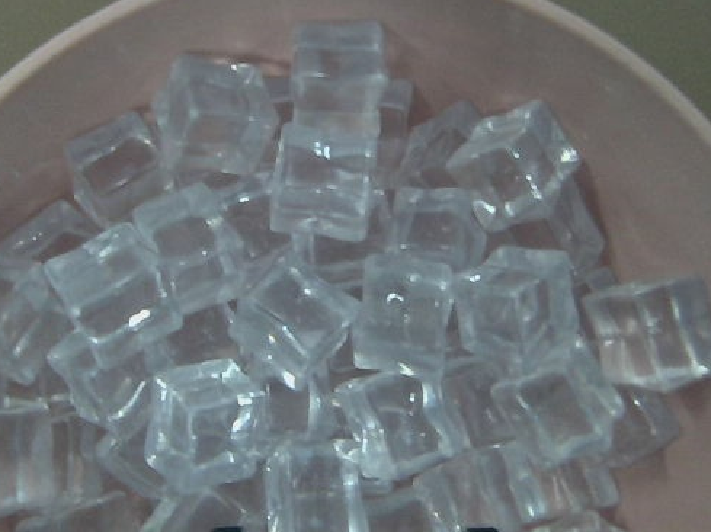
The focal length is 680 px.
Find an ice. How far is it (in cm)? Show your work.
Position in the image: (657, 340)
Opposite edges: (640, 282), (673, 390)
Span in pixels = sqrt((673 - 640)^2 + (390 - 282)^2) = 113 px
True span: about 2.6 cm
Depth = focal length * true span / span in pixels = 680 * 2.6 / 113 = 15.6 cm
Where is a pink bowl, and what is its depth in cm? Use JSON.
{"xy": [679, 205], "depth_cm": 16.2}
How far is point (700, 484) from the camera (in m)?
0.167
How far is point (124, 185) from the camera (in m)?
0.171
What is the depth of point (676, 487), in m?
0.171
